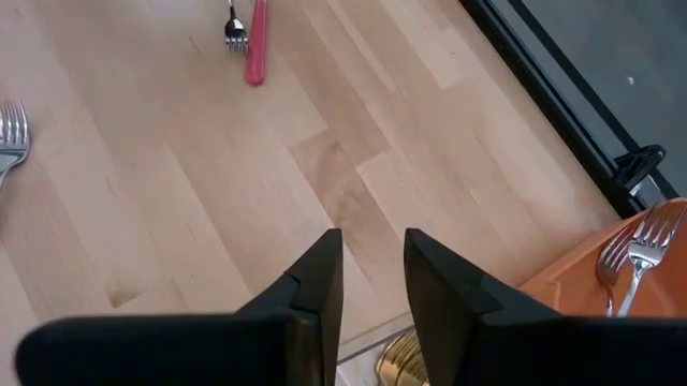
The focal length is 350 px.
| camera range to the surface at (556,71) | 41.6 cm |
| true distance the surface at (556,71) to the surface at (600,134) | 9.1 cm |
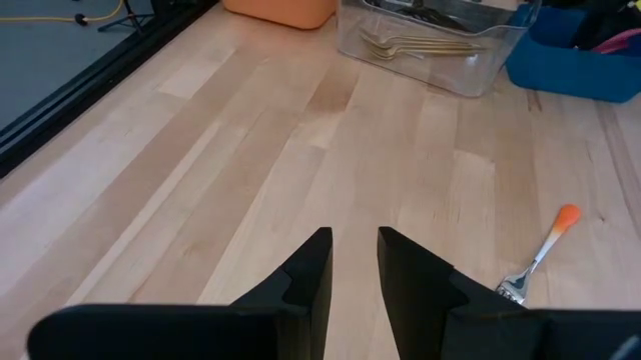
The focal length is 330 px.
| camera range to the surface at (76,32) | 201.2 cm |
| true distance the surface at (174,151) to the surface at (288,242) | 16.8 cm |
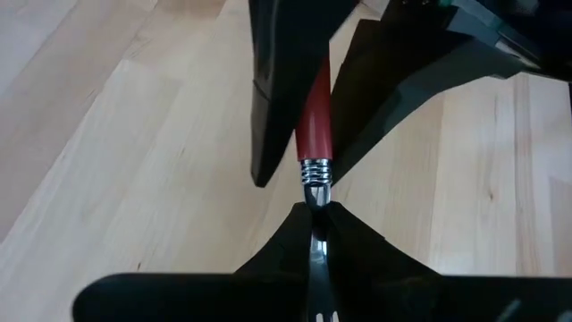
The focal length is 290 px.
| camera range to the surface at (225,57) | 23.9 cm |
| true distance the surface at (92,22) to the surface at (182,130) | 10.7 cm |
